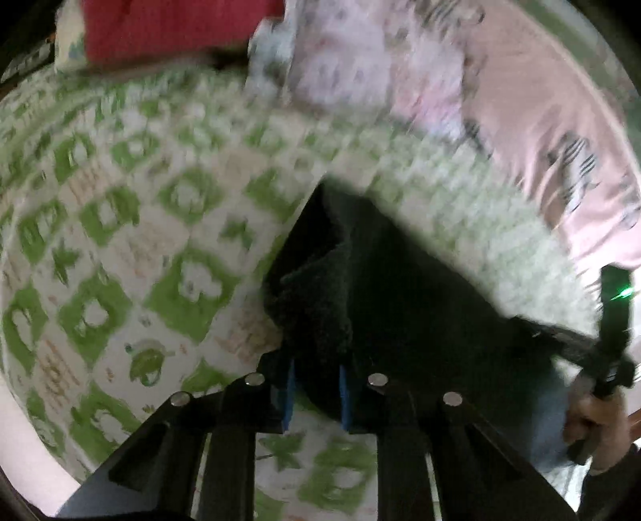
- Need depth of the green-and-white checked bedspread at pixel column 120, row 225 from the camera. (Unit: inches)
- 4.5 inches.
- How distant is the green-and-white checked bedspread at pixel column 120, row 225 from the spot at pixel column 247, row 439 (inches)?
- 5.4 inches.
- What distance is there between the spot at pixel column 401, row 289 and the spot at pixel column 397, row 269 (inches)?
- 0.6 inches.
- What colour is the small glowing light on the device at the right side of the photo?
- The small glowing light is green.
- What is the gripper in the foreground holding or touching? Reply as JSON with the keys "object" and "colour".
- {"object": "piece of cloth", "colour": "black"}
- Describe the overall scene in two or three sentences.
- A gripper reaches over a bed covered with a patterned spread and works with a dark piece of fabric. Pillows and other printed fabrics lie along the far side of the bed. At the right, a person's hand holds a second black device with a small light on it.
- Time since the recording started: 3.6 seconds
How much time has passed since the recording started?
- 3.6 seconds have passed since the recording started.
